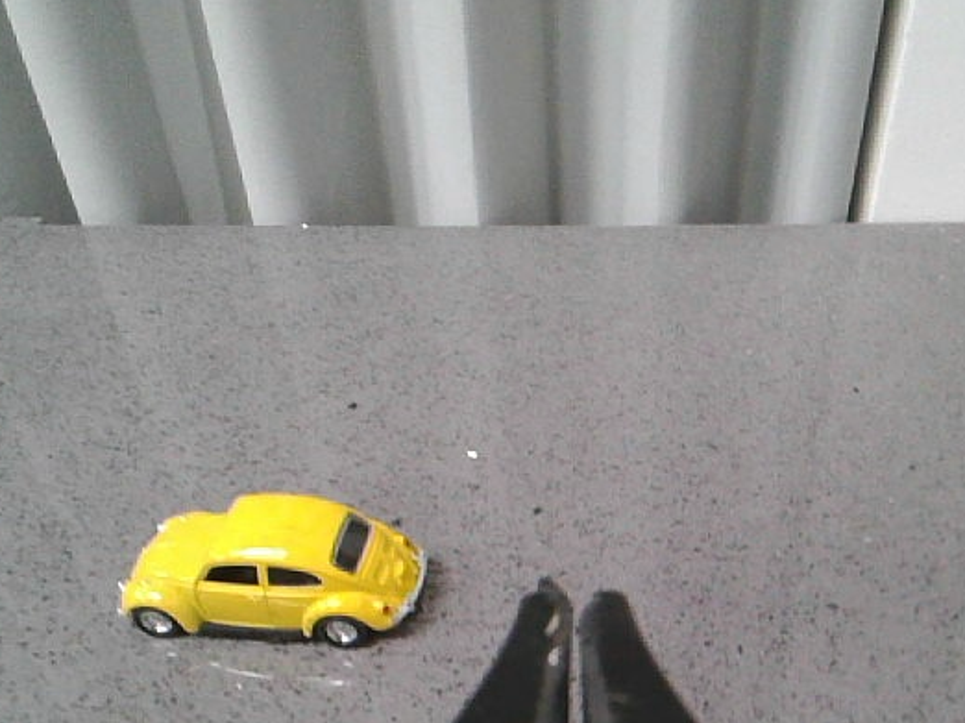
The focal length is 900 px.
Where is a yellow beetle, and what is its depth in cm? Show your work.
Location: (294, 563)
Endpoints: (138, 561), (424, 575)
Size in pixels = √((424 − 138)² + (575 − 561)²) = 286 px
True size ≈ 10.5 cm
Depth = focal length × true size / size in pixels = 900 × 10.5 / 286 = 33.0 cm
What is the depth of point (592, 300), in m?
0.541
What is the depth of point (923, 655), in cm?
32.8
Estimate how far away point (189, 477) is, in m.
0.414
